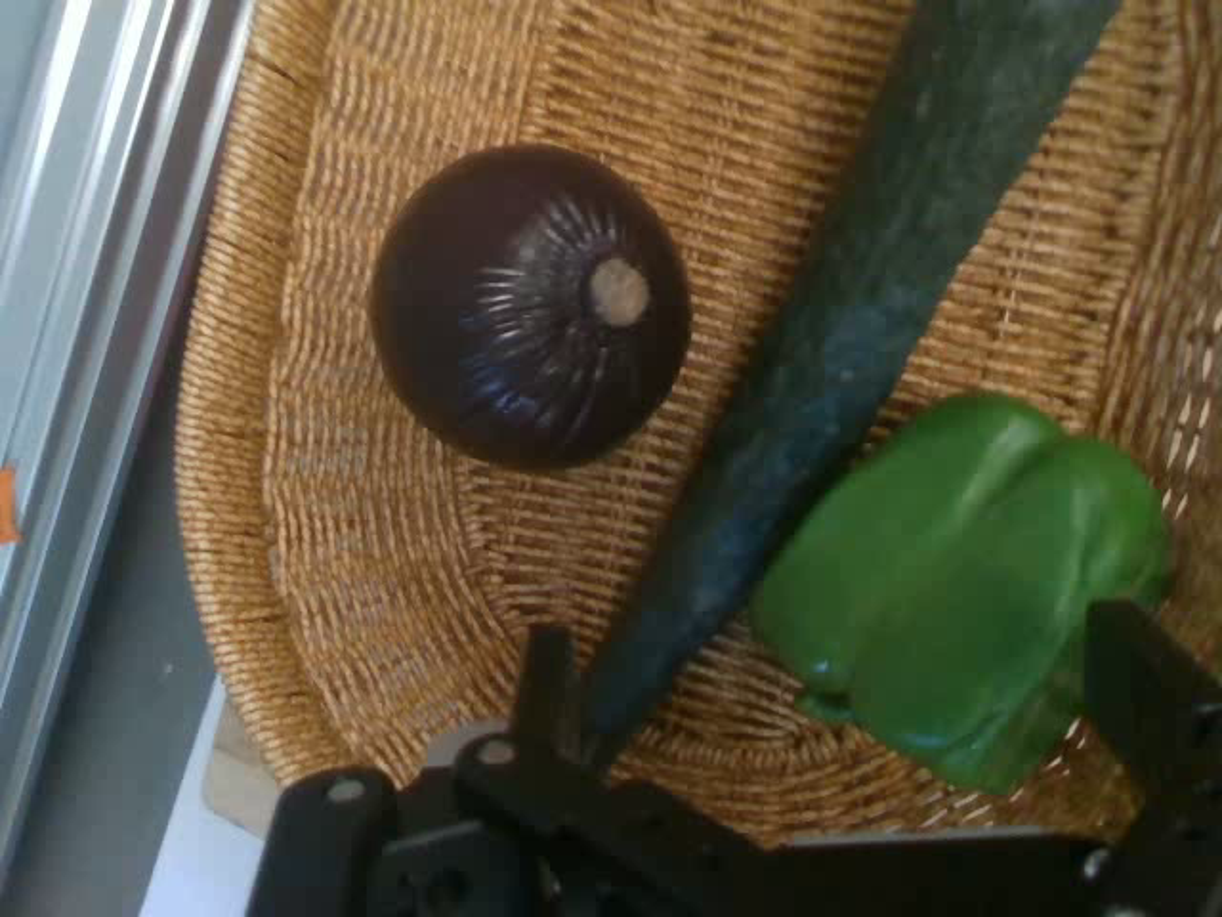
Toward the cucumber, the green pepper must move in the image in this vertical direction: up.
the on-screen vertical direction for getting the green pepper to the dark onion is up
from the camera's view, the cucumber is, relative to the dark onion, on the right.
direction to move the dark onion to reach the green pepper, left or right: right
